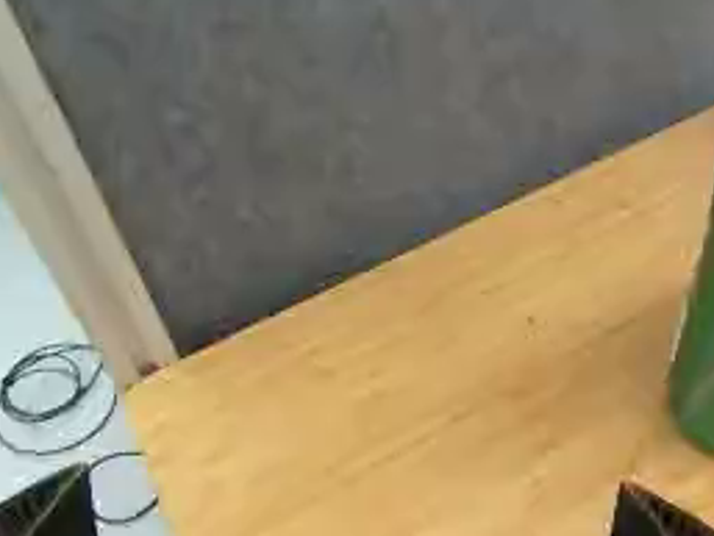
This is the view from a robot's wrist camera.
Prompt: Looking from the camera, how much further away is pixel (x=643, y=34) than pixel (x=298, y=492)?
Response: 0.203 metres.

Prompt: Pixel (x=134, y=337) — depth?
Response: 0.415 metres.

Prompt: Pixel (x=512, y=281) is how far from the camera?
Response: 0.456 metres.

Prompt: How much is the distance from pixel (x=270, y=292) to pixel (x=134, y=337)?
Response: 0.104 metres.

